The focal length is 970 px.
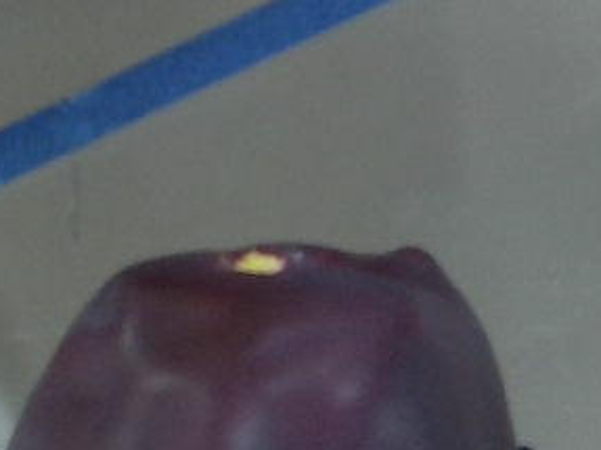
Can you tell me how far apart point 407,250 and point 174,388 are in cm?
6.8

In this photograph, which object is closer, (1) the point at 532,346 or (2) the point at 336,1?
(2) the point at 336,1

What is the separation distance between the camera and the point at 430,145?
204mm

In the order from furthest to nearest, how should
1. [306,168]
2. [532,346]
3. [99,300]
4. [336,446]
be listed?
[532,346] → [306,168] → [99,300] → [336,446]

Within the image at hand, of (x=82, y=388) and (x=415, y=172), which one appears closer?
(x=82, y=388)

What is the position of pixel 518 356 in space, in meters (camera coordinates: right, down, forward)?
(0.046, 0.028, 0.221)

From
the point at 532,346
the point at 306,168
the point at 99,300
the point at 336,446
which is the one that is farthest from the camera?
the point at 532,346

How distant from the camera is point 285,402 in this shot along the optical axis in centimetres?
14.8

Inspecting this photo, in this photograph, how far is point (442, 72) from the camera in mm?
200

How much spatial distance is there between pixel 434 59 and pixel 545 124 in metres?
0.03

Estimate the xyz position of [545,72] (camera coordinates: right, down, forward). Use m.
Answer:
(0.050, -0.032, 0.206)

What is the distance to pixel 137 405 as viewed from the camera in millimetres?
150

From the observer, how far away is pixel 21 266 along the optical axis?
0.19 m

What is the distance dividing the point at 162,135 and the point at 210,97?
0.039ft

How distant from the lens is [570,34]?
20.6 cm

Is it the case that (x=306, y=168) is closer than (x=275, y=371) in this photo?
No

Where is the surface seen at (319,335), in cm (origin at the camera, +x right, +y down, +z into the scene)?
(0.3, 1.7, 15.7)

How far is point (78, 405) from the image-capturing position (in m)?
0.15

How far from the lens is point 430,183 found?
20.6 centimetres

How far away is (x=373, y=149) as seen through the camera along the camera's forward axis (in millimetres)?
201

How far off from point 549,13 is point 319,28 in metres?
0.05
